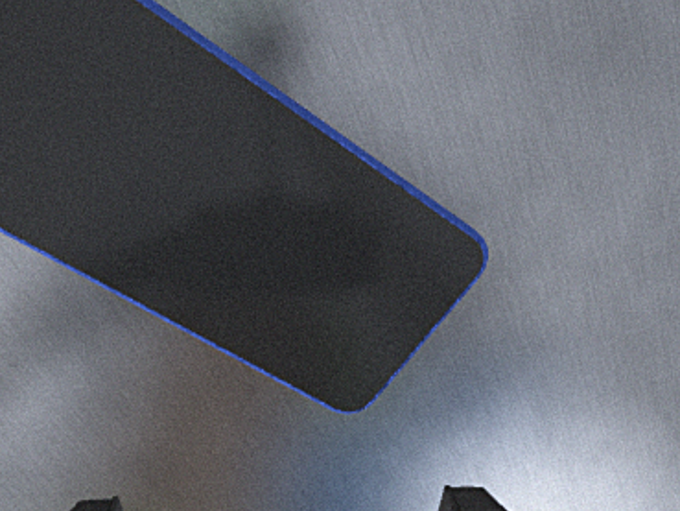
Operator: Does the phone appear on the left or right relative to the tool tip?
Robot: Left.
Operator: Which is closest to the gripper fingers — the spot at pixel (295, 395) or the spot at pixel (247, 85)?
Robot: The spot at pixel (295, 395).
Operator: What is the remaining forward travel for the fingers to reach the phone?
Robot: 0.073 metres.
